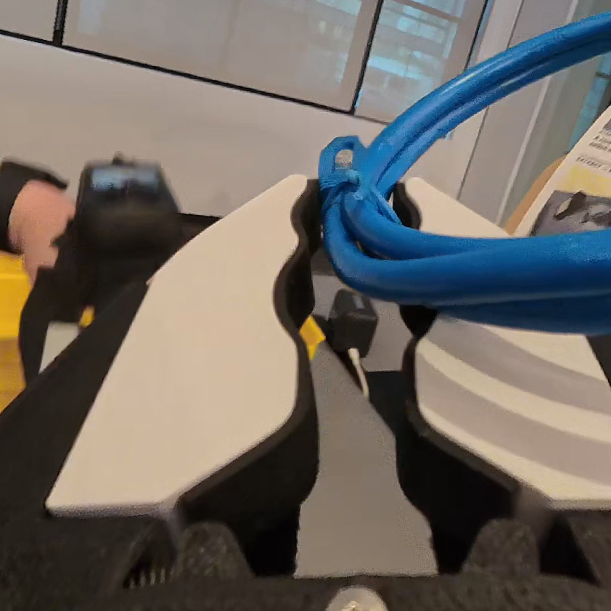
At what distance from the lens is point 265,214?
11.3cm

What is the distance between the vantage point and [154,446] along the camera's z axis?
7.5 cm

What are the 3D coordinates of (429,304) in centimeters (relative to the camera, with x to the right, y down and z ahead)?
(1.8, -0.1, 8.4)

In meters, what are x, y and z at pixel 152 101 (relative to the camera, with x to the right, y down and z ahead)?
(-0.748, -1.030, 2.858)

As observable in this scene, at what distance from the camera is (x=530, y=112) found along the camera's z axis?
126.77 inches

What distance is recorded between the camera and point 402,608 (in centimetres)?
5.5

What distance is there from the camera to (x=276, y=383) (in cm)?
8.1

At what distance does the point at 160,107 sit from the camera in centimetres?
288.2

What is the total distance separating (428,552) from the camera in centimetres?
50.3

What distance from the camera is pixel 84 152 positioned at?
9.387 feet

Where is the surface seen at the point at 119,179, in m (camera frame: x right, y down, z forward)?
(-0.084, -0.060, 0.273)

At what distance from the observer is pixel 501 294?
2.91 inches
